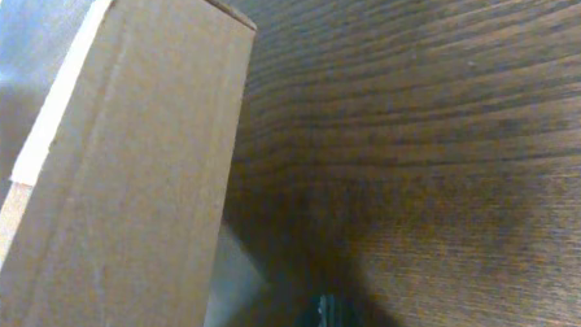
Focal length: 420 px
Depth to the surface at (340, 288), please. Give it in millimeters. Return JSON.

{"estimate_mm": 168}

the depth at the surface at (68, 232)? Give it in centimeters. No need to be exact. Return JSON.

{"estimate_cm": 9}

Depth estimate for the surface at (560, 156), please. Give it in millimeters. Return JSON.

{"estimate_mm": 102}

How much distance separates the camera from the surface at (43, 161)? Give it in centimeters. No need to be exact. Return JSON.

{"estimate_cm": 9}

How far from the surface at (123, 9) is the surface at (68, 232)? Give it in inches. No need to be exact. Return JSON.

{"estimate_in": 2}

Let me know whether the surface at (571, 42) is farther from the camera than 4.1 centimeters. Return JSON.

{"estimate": true}

